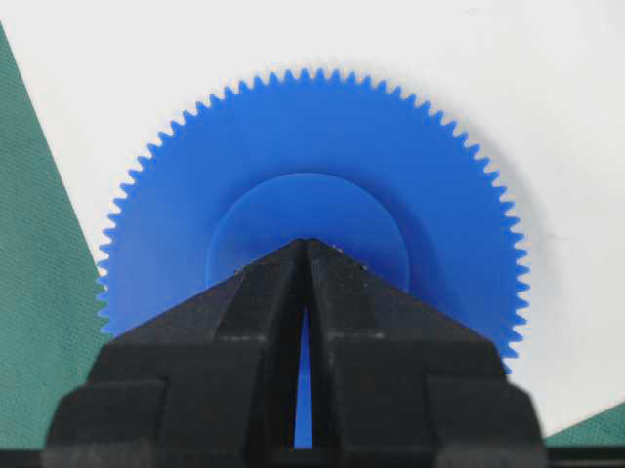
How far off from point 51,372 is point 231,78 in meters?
0.114

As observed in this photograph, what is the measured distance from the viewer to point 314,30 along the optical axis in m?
0.199

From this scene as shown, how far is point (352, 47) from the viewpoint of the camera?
197mm

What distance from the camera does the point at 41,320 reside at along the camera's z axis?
0.211 m

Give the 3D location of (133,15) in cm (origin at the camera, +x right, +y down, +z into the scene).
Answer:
(-5.7, -7.5, 20.7)

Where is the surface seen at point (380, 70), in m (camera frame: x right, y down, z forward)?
(0.022, -0.053, 0.194)

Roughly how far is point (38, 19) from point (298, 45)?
0.291 feet

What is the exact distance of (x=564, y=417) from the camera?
186mm

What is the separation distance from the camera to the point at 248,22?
202 mm

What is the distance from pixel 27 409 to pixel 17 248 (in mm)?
54

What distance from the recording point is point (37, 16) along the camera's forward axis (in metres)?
0.212

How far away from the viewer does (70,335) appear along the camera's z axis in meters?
0.210

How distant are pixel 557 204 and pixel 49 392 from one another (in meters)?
0.172

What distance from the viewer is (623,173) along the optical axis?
184 mm

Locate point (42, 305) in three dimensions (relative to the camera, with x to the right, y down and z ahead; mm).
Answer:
(-89, 21, 211)

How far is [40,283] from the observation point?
21.2cm

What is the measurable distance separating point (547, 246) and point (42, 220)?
162 mm

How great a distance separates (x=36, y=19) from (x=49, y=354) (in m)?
0.112
